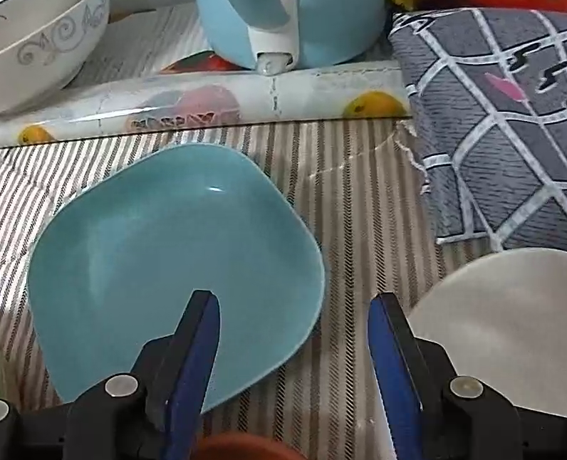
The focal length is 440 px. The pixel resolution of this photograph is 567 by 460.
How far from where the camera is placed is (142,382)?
0.080 metres

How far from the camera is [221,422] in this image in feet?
0.616

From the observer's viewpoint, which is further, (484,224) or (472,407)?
(484,224)

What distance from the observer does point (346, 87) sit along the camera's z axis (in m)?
0.253

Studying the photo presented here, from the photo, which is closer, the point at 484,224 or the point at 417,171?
the point at 484,224

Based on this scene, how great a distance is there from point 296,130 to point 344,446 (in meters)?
0.189

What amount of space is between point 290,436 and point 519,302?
0.370 ft

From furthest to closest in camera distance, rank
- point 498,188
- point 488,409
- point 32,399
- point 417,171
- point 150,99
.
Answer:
point 150,99 > point 417,171 > point 32,399 > point 498,188 > point 488,409

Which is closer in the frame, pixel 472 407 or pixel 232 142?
pixel 472 407

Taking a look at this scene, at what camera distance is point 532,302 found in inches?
6.08

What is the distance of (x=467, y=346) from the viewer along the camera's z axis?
0.510ft

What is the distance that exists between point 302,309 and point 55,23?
25.9 centimetres

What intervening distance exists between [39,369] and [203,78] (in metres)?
0.208

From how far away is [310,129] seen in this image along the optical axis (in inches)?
10.77

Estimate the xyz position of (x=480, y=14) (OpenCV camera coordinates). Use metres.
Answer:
(0.114, -0.122, 0.212)

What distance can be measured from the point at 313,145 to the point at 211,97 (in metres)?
0.071

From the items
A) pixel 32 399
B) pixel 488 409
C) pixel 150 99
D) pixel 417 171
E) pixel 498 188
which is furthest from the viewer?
pixel 150 99

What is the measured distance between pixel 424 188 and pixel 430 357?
0.165 m

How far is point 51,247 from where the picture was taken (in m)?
0.223

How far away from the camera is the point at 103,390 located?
0.250ft

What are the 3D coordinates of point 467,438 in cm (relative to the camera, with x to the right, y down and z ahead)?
(3.1, 3.6, 6.4)

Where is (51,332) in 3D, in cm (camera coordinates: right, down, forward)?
(-11.7, 5.4, 19.6)

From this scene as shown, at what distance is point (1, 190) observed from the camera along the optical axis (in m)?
0.284
